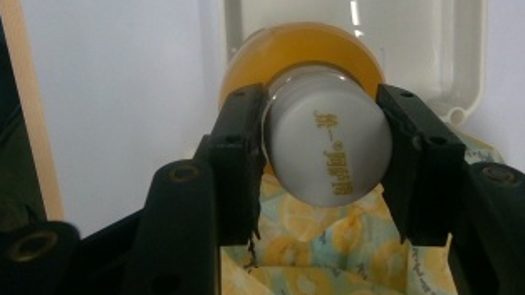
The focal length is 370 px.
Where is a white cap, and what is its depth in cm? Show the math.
Position in the image: (326, 128)
Edge pixels: (328, 72), (328, 205)
Span in the image = 205 - 72 = 133 px
Real span ≈ 3.3 cm
Depth = focal length × real span / span in the image = 370 × 3.3 / 133 = 9.2 cm
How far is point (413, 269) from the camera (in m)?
0.296
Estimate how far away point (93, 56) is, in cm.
28.4
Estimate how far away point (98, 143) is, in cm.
29.6
